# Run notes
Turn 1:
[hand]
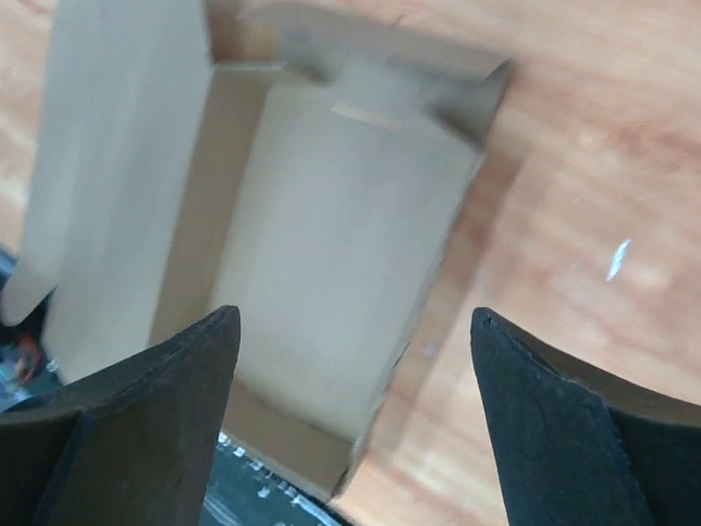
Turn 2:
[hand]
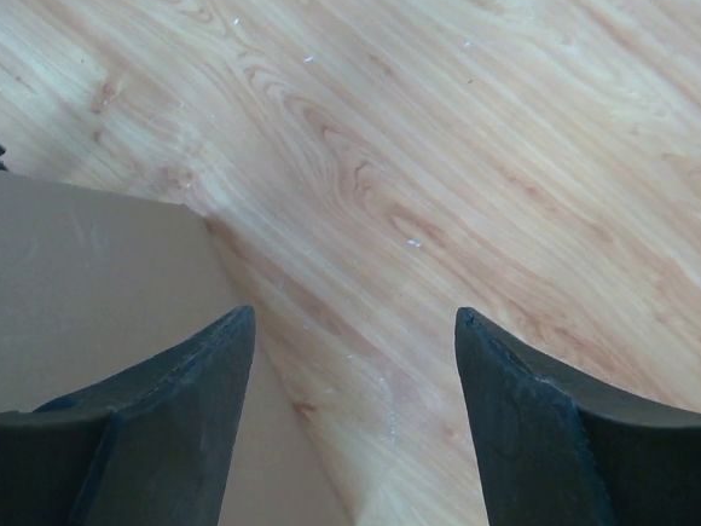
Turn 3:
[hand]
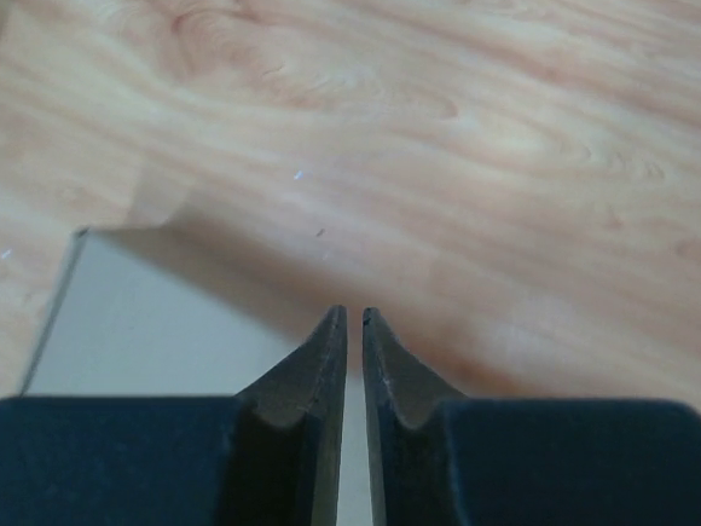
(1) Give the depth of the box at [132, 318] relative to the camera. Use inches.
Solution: 7.8 inches
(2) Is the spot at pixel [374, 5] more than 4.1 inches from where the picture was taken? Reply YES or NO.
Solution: YES
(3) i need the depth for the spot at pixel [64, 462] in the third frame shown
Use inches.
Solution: 1.2 inches
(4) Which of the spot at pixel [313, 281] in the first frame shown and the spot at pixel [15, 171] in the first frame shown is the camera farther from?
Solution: the spot at pixel [15, 171] in the first frame shown
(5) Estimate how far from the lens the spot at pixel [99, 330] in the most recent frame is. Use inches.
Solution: 7.9 inches
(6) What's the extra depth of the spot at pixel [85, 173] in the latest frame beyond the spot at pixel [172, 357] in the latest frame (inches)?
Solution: 2.4 inches
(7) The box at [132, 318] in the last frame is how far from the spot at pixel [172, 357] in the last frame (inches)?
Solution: 0.9 inches
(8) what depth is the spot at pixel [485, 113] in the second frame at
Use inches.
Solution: 14.3 inches
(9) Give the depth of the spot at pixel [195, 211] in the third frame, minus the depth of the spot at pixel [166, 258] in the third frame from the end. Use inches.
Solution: -4.9 inches
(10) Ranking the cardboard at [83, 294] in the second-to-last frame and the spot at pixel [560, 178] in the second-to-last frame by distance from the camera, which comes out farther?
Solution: the spot at pixel [560, 178] in the second-to-last frame
